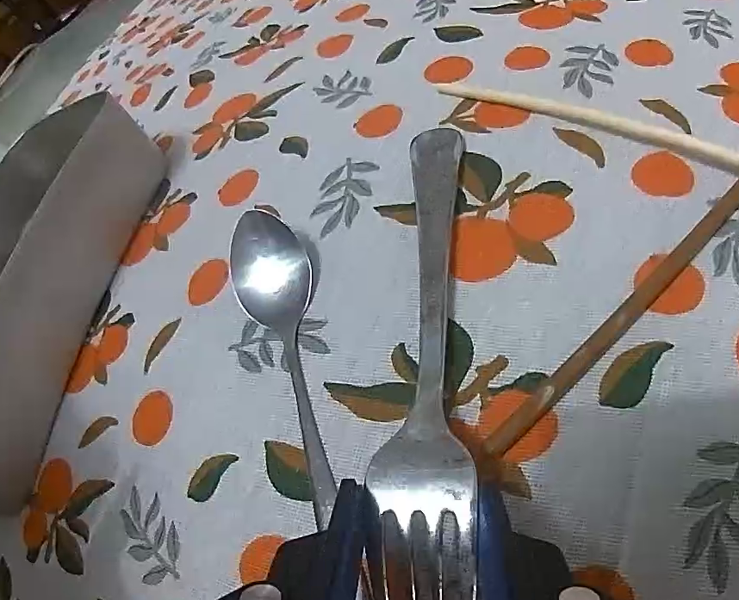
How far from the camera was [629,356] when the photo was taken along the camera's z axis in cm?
12.7

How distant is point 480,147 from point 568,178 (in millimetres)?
37

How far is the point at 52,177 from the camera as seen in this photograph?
0.303 metres

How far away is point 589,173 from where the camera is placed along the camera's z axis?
0.531 feet

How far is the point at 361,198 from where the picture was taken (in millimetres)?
194

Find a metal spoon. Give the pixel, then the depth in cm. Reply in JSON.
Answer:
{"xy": [272, 273], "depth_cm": 17.9}

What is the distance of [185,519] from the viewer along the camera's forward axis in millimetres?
154

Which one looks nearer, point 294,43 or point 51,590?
point 51,590

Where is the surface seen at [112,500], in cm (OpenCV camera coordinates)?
(-9.7, 7.0, 17.0)

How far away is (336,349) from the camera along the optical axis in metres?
0.163

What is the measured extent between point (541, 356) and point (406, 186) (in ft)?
0.273

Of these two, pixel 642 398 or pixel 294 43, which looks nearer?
pixel 642 398

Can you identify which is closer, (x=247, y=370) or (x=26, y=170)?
(x=247, y=370)

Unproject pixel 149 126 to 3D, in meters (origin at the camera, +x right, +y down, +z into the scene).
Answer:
(-0.141, -0.113, 0.308)

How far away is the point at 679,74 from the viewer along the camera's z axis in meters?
0.171

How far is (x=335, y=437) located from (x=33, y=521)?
15.3 centimetres

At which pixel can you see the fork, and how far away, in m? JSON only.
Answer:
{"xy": [430, 380], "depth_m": 0.140}

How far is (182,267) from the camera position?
0.709 feet

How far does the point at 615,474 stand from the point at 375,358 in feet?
0.249
